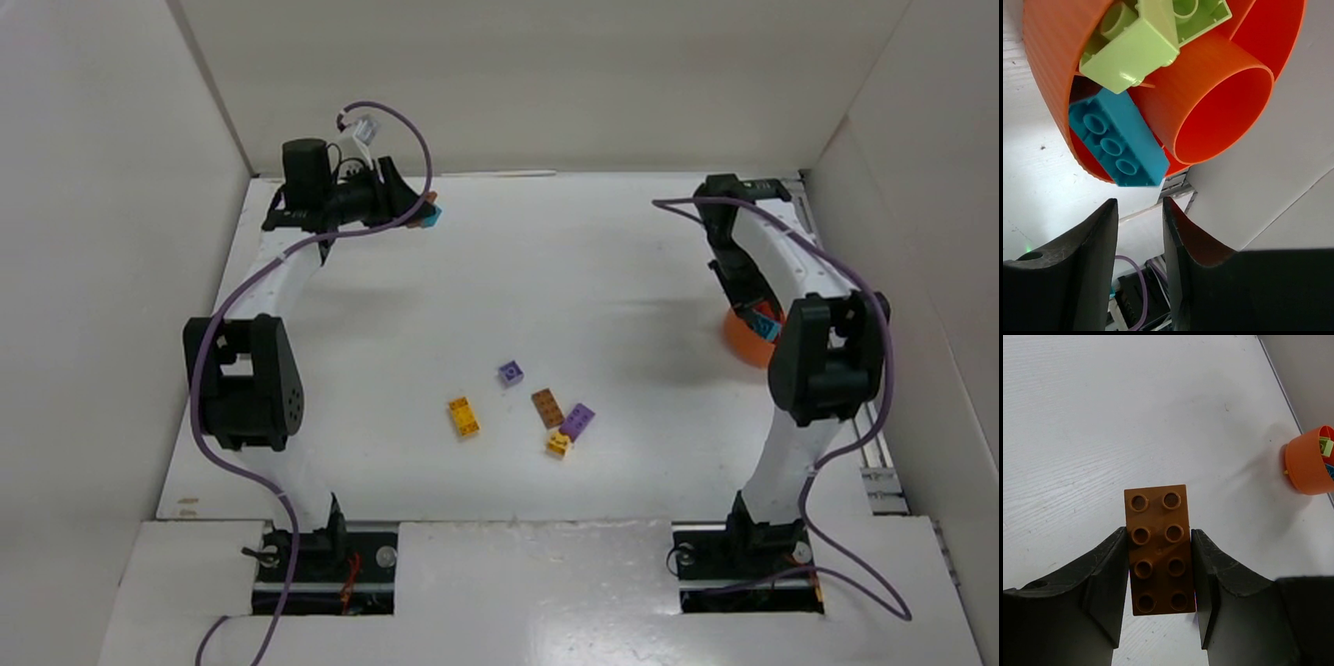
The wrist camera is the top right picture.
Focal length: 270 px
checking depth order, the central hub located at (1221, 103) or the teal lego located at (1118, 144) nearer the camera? the teal lego
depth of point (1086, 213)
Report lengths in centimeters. ~37.7cm
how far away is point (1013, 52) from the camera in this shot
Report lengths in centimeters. ~17.0cm
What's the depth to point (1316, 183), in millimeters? ~337mm
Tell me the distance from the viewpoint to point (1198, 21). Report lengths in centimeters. ~11.7cm
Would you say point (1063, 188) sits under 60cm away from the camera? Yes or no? yes
